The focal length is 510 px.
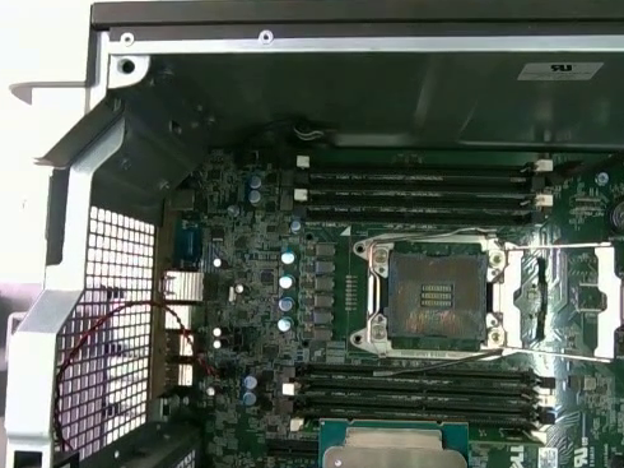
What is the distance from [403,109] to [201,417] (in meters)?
0.218

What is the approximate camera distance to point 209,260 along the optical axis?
320 mm

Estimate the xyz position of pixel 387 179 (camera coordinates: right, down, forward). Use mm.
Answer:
(47, -34, 312)

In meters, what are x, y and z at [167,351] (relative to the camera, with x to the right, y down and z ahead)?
(-0.087, 0.070, 0.301)

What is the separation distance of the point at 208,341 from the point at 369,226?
0.404 feet

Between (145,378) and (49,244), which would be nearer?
(49,244)

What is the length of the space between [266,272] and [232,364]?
0.200 ft

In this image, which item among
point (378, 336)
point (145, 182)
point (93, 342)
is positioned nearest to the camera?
point (93, 342)

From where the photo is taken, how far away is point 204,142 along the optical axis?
0.961 feet

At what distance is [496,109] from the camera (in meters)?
0.242

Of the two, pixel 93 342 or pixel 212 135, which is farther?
pixel 212 135

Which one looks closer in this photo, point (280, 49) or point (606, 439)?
point (280, 49)

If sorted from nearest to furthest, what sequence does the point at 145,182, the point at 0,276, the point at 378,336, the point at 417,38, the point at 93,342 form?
the point at 417,38, the point at 93,342, the point at 145,182, the point at 378,336, the point at 0,276

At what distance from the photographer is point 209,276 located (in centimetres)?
31.7

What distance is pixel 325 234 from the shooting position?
31.3 cm

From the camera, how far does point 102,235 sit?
233 mm

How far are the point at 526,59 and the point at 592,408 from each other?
0.718 feet

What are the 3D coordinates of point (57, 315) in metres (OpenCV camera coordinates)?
(-0.090, 0.029, 0.178)

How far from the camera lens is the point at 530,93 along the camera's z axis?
216mm

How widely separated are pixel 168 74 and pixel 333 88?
2.63 inches

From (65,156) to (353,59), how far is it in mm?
112

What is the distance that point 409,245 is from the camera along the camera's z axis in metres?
0.307

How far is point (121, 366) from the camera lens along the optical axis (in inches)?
9.83
